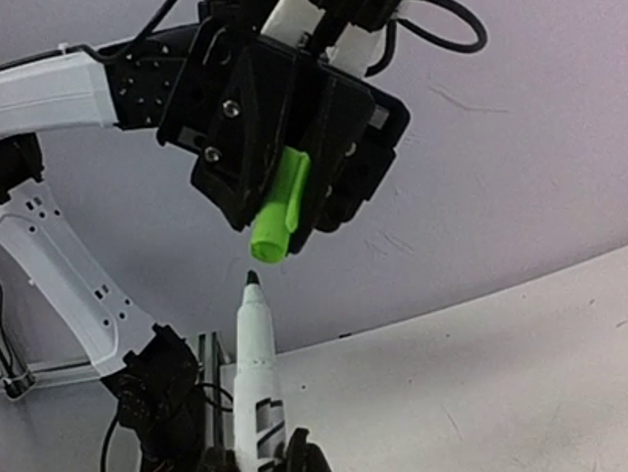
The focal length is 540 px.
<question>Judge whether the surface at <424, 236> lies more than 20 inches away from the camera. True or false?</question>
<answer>True</answer>
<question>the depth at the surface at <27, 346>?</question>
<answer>27.5 inches</answer>
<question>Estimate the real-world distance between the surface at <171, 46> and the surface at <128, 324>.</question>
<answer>11.3 inches</answer>
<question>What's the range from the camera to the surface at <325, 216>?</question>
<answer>9.8 inches</answer>
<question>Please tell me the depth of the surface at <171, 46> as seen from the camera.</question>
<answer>11.6 inches</answer>
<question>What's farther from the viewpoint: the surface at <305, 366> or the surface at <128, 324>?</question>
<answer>The surface at <305, 366></answer>
